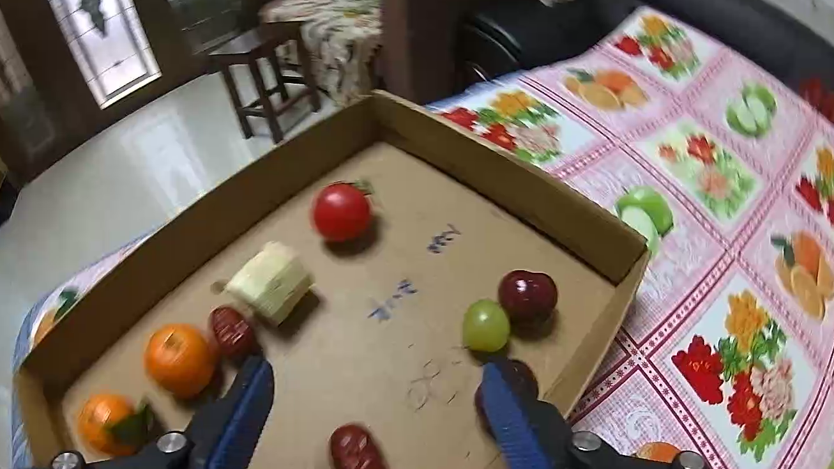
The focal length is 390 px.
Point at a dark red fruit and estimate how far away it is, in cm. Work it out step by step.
Pixel: (526, 296)
Opposite edges: (527, 271), (527, 321)
Size in pixels = 321 - 271 = 50 px
Real size: about 2.3 cm
Distance = focal length * real size / size in pixels = 390 * 2.3 / 50 = 17.9 cm
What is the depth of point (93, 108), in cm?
219.3
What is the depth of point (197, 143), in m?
1.909
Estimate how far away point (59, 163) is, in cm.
222.2
